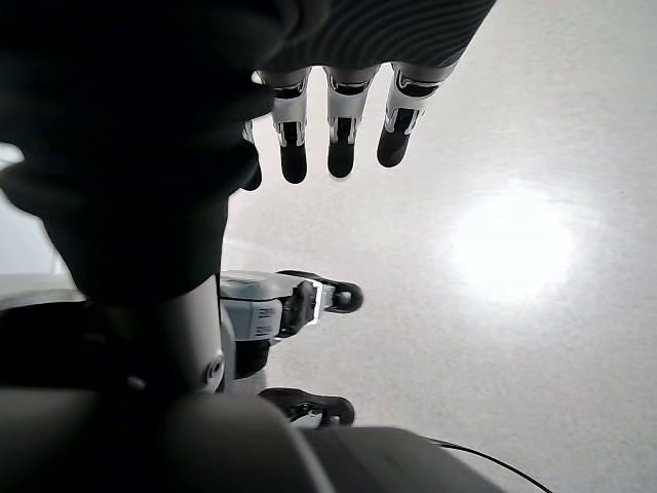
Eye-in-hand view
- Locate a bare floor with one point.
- <513, 236>
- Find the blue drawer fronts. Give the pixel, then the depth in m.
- Not in view
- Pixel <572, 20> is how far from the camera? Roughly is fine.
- Roughly 0.61 meters
